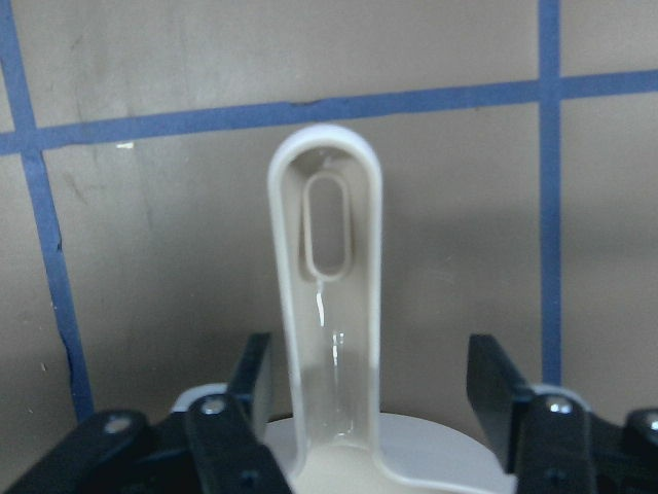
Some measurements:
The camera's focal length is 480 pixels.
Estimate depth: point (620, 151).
approximately 21.9 cm
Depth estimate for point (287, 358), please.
approximately 23.6 cm
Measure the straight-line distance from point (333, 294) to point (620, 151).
approximately 14.7 cm
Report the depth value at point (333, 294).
approximately 22.4 cm
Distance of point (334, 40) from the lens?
approximately 21.0 cm
